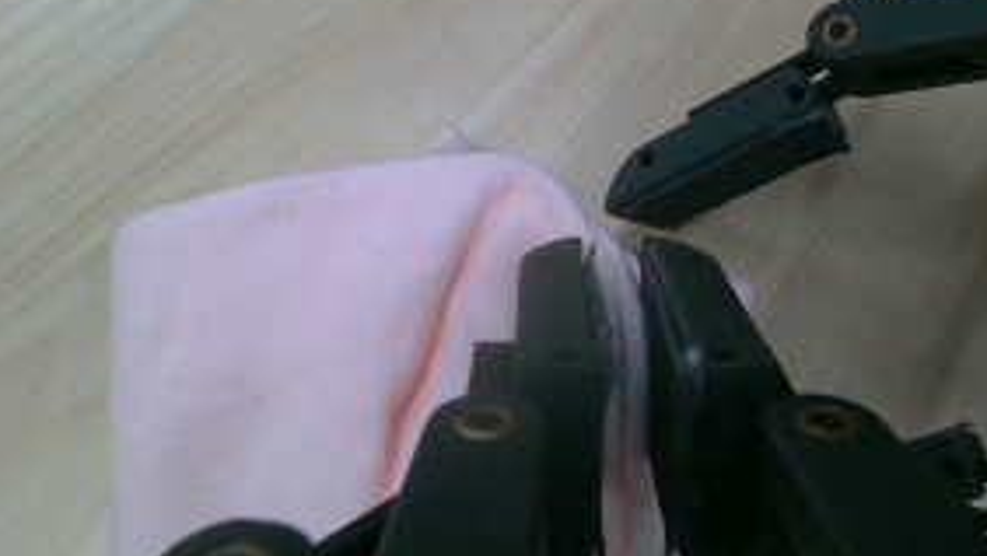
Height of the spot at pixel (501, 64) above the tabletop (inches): 0.0
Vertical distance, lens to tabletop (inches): 5.6
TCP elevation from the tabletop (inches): 1.5
